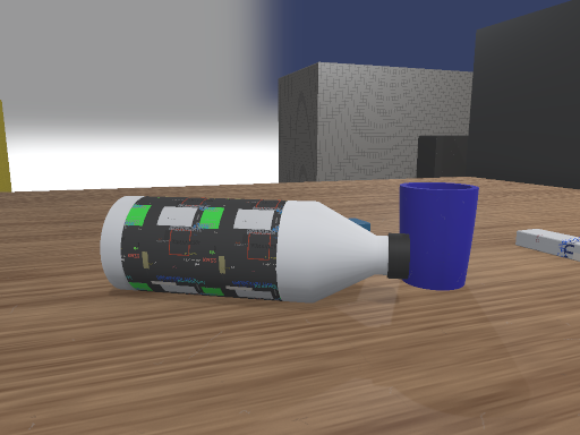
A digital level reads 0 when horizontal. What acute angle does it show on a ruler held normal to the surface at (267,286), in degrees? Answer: 28
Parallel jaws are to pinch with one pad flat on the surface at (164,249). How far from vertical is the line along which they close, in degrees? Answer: 81
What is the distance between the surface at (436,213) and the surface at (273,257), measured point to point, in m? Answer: 0.125
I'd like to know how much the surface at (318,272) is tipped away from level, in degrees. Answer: 82
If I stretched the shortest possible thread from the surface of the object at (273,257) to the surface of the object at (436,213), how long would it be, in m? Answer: 0.025
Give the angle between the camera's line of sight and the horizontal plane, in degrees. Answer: 10
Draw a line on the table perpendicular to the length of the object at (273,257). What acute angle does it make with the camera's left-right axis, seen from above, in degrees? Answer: 79
